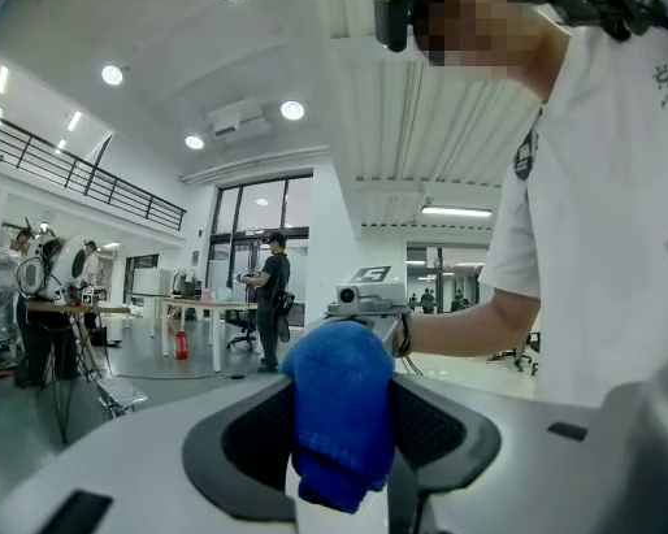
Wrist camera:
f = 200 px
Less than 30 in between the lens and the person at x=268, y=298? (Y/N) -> N
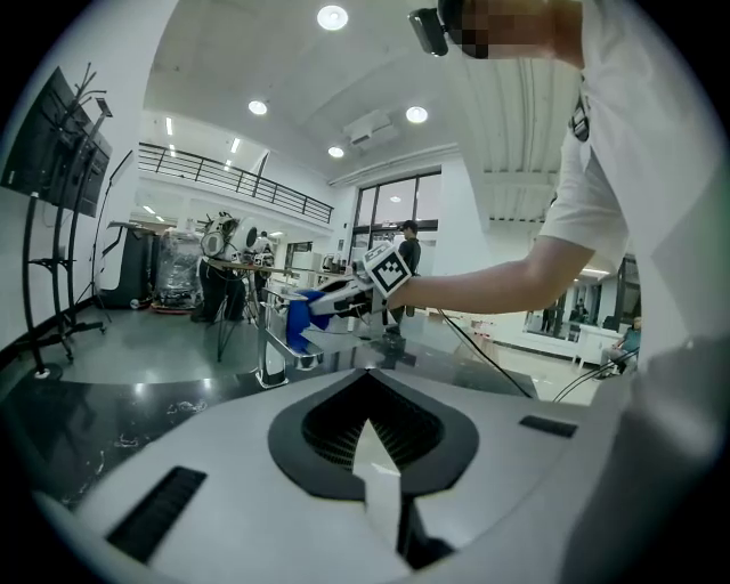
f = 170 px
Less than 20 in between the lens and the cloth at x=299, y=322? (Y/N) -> Y
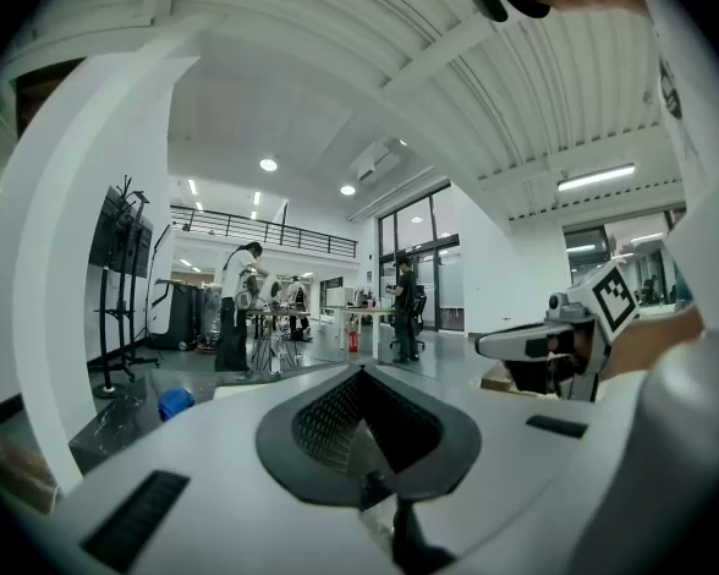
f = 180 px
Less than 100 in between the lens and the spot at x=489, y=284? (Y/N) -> N
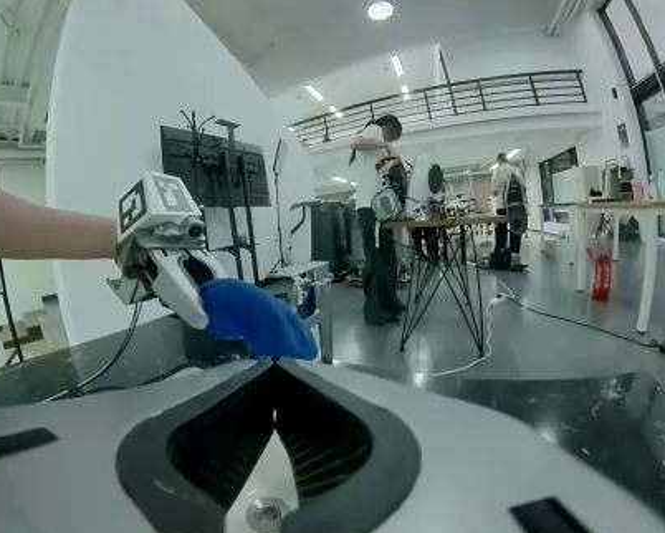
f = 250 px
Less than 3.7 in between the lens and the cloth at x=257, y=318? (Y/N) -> N
